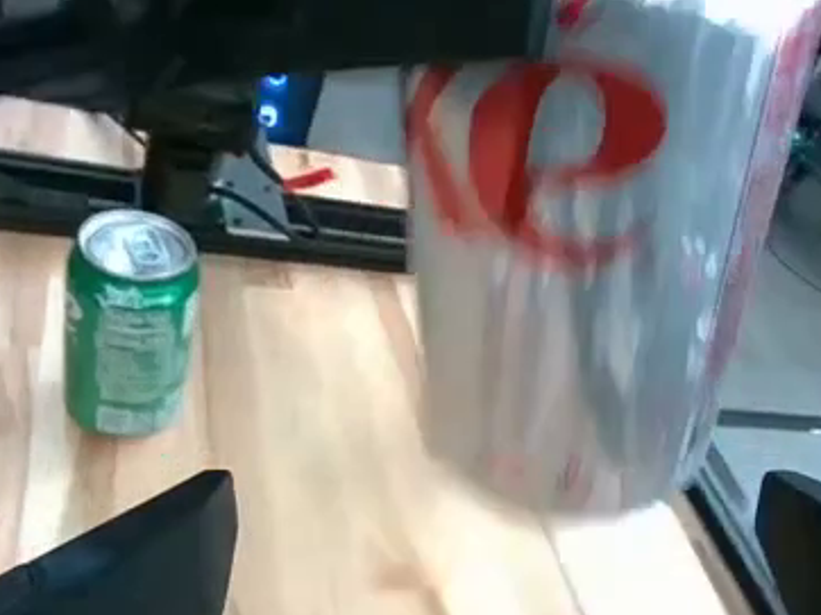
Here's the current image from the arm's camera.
If the wrist camera were rolled a half turn about its viewing axis before the shot, which side of the silver Diet Coke can at (599, 153) would the green can at (130, 291) appear on, left or right?
=> right
Leaving out the nearer of the silver Diet Coke can at (599, 153) and the green can at (130, 291) to the camera, is the green can at (130, 291) the one left?
=> yes
Moving the green can at (130, 291) which way, left or right, would make it less off-centre in the picture?
=> right
Moving at the same steady speed straight from the camera, which could the gripper reach first, the silver Diet Coke can at (599, 153) or the green can at (130, 291)?
=> the silver Diet Coke can
